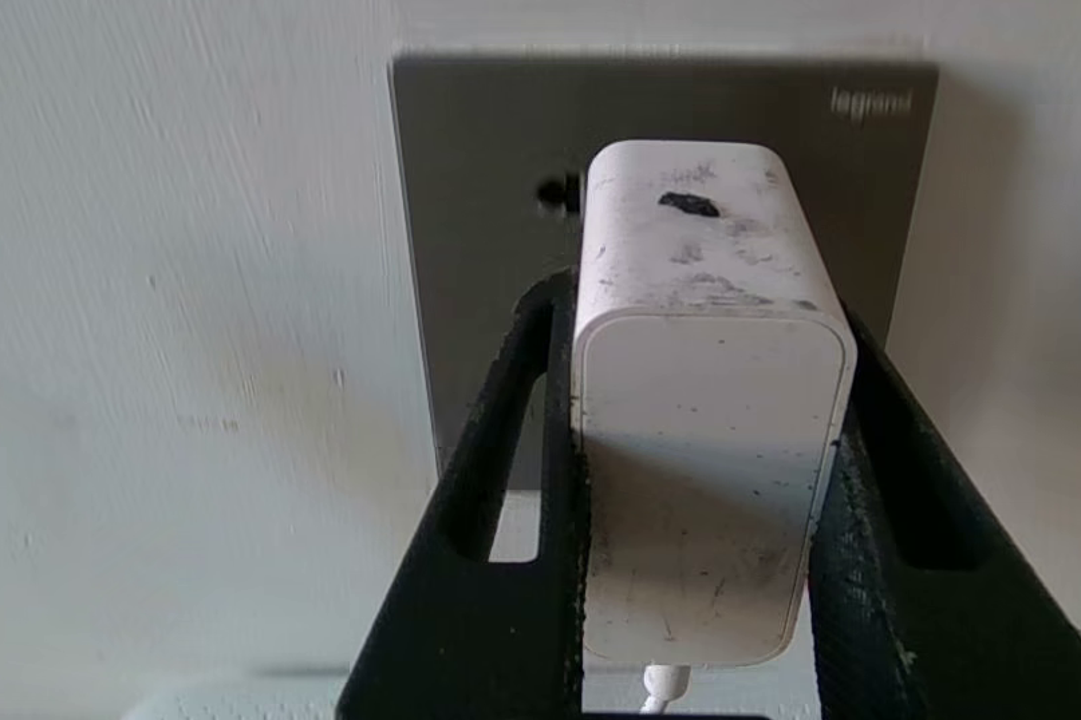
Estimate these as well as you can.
Is it wrong to say the white adapter at (710, 337) isn't to the left of the dark grey wall socket at (508, 119)? Answer in JSON.
Answer:
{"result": "no"}
If the gripper is at the image centre, which way, left or right, must it move in the image to get away from the white adapter at (710, 337)? Answer in JSON.
Answer:
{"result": "left"}
If this photo were rotated 180 degrees, which would then sit nearer the top edge, the dark grey wall socket at (508, 119) or the white adapter at (710, 337)? Answer in JSON.
Answer:
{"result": "the white adapter"}
A robot must reject the incorrect claim about distance to the camera. Which does it reject: the dark grey wall socket at (508, 119) is nearer or the white adapter at (710, 337) is nearer? Answer in JSON.
Answer:
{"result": "the dark grey wall socket is nearer"}
